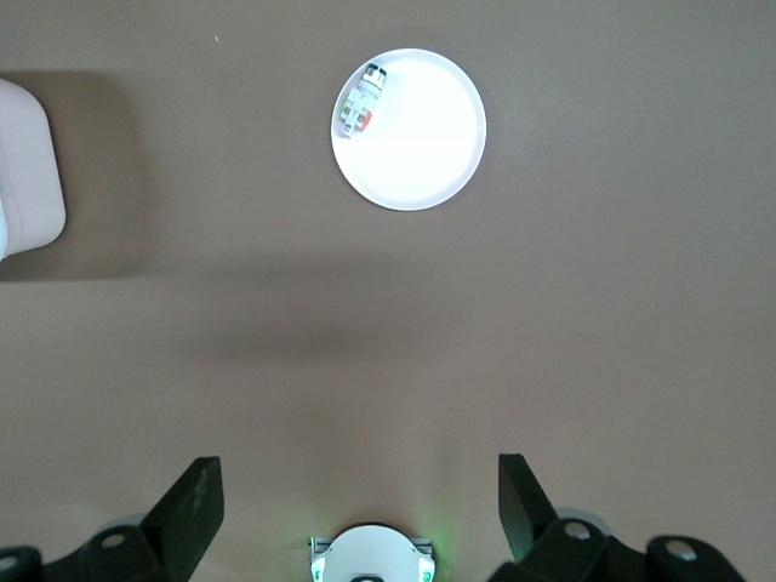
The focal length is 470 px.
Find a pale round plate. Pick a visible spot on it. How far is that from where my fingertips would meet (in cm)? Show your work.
Where the fingertips would meet: pixel (359, 463), depth ~ 16.4 cm
Pale round plate: pixel (416, 154), depth ~ 57.4 cm
Ahead = object depth - fingertip depth = 57.4 - 16.4 = 41.0 cm
Right of the fingertips ~ 4.2 cm
Down from the fingertips ~ -22.9 cm
Total distance = sqrt(ahead**2 + right**2 + down**2) = sqrt(41.0**2 + 4.2**2 + (-22.9)**2) = 47.1 cm
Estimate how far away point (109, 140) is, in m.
0.580
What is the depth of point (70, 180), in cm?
59.3
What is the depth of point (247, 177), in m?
0.587
